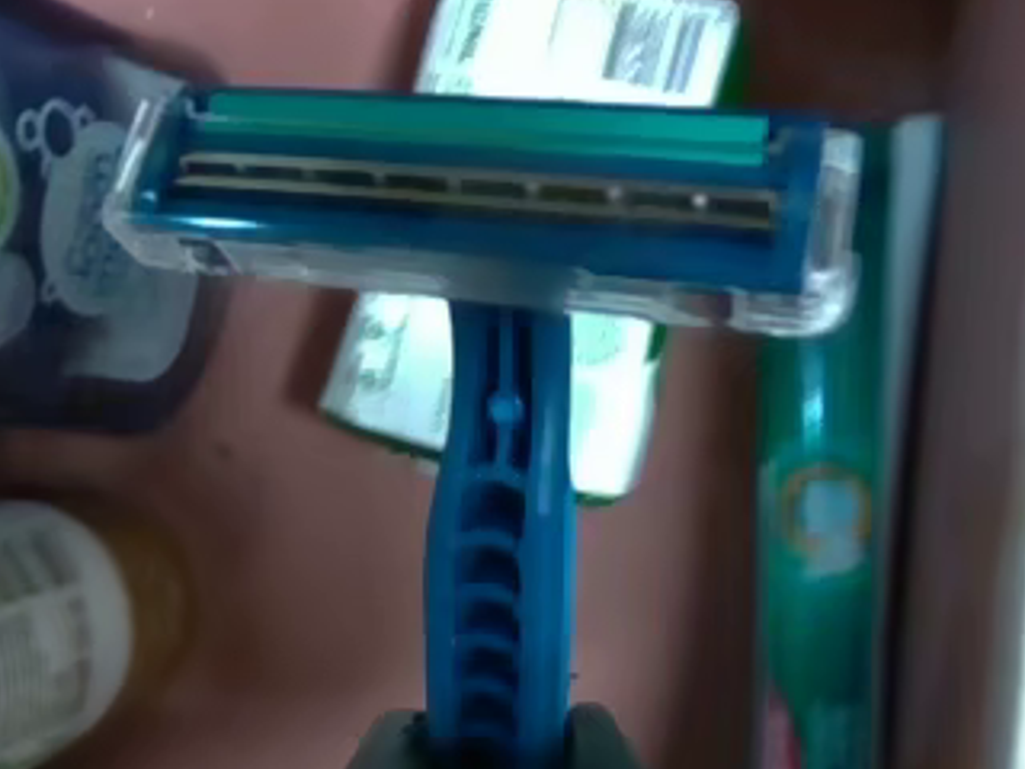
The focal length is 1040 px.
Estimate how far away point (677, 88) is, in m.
0.17
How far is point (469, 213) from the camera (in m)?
0.08
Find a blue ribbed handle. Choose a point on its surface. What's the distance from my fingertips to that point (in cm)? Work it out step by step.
Where the fingertips would meet: pixel (459, 761), depth: about 9.5 cm
Blue ribbed handle: pixel (501, 530), depth: about 8.5 cm
Forward = object depth - fingertip depth = 8.5 - 9.5 = -1.0 cm
Right of the fingertips: about 0.4 cm
Down from the fingertips: about -2.2 cm
Distance = sqrt(forward^2 + right^2 + down^2) = sqrt((-1.0)^2 + 0.4^2 + (-2.2)^2) = 2.4 cm
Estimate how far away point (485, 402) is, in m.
0.08
